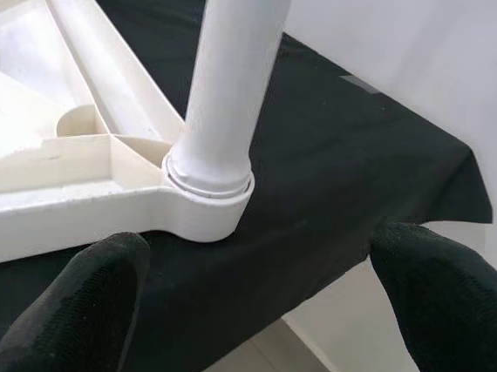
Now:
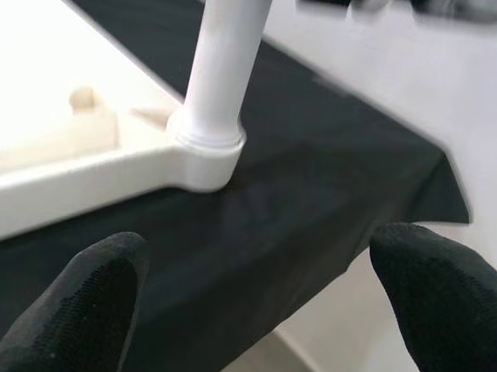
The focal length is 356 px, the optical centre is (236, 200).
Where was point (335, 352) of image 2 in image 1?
[355, 362]
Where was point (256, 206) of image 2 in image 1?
hidden
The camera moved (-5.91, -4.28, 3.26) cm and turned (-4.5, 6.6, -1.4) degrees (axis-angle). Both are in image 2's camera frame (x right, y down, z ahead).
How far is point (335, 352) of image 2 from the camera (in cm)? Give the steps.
Same point in image 1: (355, 362)
Lens distortion: small
Without the rotation = (355, 362) rotated by (4.5, -6.6, 1.4) degrees = (305, 327)
Parallax in x = 305 - 335 = -30 px
Pixels from centre = 305 - 236 = 69 px
Depth = (focal length · move right - pixels from centre · move ahead) / parallax = (356 · (-5.91) - 69 · 3.26) / (-30) = (-2103.96 - 224.94) / (-30) = -2328.9 / (-30) = 77.6 cm
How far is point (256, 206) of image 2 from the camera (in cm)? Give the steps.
Same point in image 1: hidden, so can't triangulate
Depth ≈ 26.7 cm
